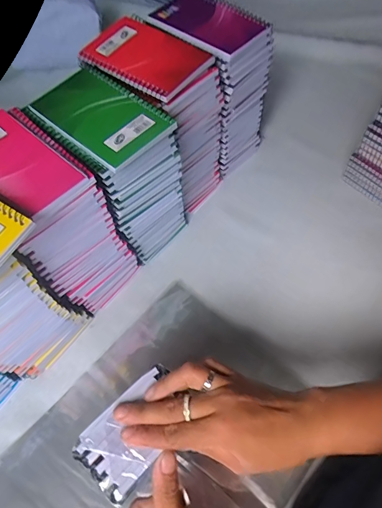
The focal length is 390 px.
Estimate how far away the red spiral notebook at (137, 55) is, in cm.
41.9
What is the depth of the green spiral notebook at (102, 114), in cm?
37.7
